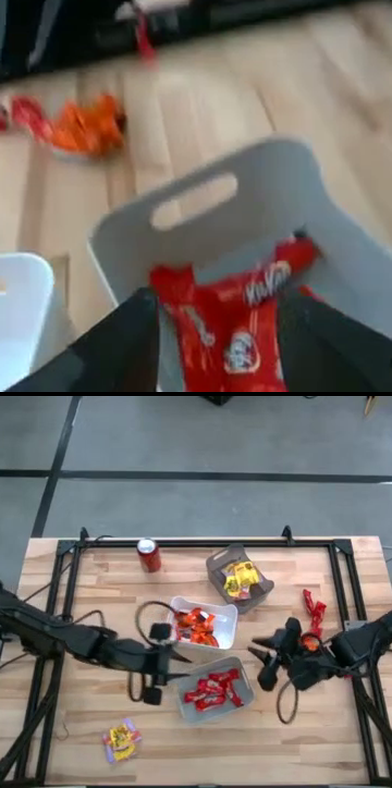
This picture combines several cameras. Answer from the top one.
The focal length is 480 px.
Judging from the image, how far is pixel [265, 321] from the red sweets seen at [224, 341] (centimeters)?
3cm

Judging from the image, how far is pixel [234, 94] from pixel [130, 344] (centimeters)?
42cm

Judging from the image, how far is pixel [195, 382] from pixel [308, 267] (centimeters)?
10cm

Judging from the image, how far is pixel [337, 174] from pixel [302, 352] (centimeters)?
30cm

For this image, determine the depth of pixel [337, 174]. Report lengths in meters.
0.37m

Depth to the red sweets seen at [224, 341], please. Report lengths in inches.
10in

